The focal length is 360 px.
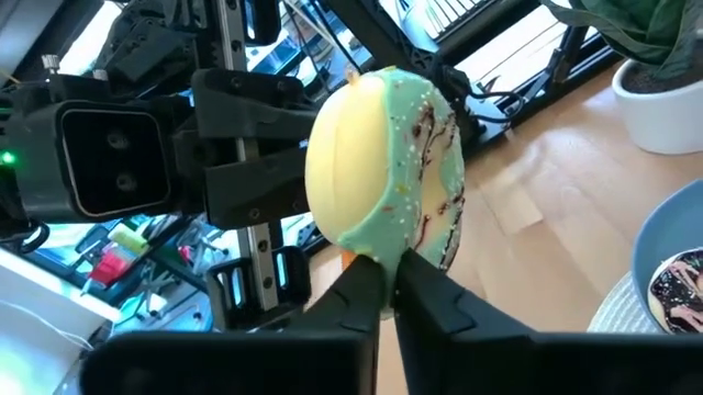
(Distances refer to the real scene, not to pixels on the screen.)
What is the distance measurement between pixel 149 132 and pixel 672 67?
1.396 ft

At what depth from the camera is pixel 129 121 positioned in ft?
0.522

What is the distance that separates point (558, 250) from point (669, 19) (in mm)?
219

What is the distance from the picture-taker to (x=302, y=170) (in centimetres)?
15.1

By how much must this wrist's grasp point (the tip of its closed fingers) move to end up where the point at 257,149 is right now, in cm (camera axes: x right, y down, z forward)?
(-5.5, -4.3, 5.4)

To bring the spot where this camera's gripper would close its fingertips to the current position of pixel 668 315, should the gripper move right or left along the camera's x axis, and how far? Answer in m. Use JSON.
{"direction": "right", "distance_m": 0.196}

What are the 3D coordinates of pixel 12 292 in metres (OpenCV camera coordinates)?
(-3.943, 1.054, 4.061)

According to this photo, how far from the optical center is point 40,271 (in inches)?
166.57

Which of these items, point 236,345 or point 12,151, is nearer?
point 236,345

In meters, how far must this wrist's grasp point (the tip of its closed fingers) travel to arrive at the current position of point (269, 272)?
0.097

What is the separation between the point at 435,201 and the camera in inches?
4.68

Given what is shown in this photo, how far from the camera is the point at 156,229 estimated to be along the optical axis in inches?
95.52

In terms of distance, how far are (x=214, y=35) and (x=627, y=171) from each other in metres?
0.416

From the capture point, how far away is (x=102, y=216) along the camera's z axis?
14.8 centimetres

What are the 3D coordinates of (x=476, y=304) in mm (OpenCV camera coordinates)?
(23, 20, 68)

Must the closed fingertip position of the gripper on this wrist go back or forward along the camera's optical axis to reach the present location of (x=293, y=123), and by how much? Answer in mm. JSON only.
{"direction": "forward", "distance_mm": 37}

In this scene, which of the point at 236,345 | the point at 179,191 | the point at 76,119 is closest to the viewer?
the point at 236,345

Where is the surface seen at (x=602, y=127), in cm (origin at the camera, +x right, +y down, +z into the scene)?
(31.0, -9.2, 43.9)

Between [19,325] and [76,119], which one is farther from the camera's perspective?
[19,325]

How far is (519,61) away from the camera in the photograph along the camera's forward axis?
0.650 m

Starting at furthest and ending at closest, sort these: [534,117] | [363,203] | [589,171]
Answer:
[534,117] > [589,171] > [363,203]

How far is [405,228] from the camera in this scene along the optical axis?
0.098 m

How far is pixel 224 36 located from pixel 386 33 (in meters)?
0.322

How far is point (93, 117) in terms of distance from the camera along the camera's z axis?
0.147 metres

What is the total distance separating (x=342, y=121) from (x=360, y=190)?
0.067 feet

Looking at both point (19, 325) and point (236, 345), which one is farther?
point (19, 325)

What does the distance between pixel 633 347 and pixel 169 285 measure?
505.8 cm
